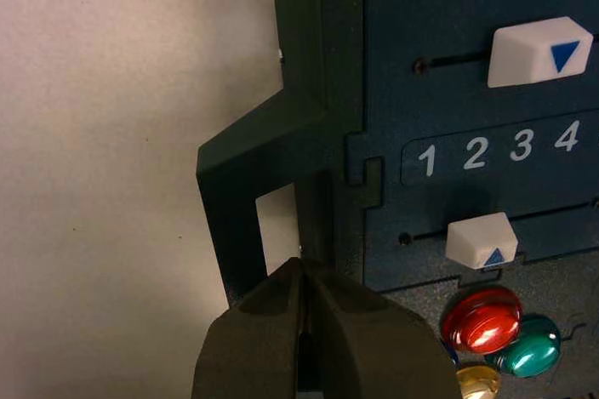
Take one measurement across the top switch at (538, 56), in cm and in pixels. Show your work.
Physical span ≈ 1.5 cm
Opposite edges: (533, 22), (543, 80)
Span in pixels = √((543 − 533)² + (80 − 22)²) = 59 px
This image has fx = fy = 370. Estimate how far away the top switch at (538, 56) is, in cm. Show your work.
Distance = focal length × physical span ÷ span in pixels = 370 × 1.5 ÷ 59 = 9.4 cm
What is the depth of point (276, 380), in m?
0.07
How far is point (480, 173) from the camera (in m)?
0.11
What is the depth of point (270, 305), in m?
0.09
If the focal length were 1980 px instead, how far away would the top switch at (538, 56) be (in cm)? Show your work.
Distance = focal length × physical span ÷ span in pixels = 1980 × 1.5 ÷ 59 = 50.3 cm
